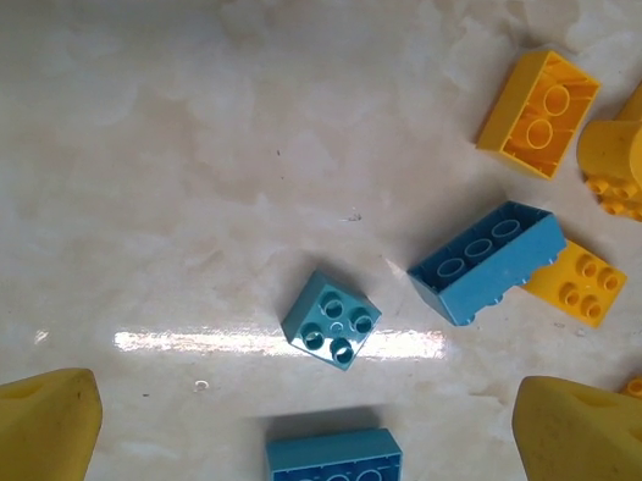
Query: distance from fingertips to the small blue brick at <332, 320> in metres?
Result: 0.115
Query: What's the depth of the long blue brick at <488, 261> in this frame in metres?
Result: 0.207
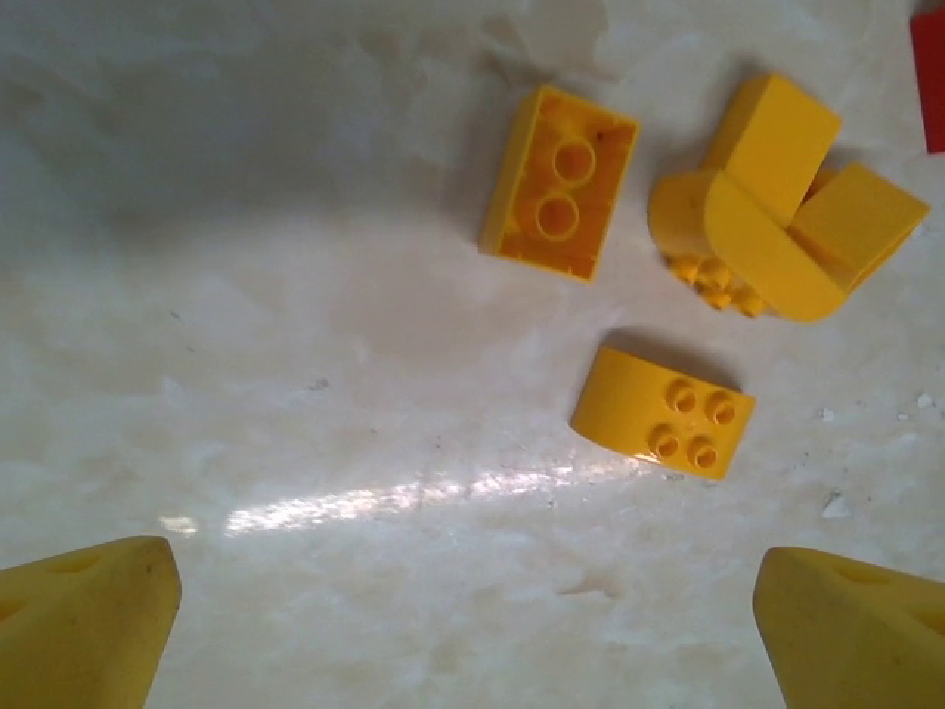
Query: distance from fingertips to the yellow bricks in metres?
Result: 0.120
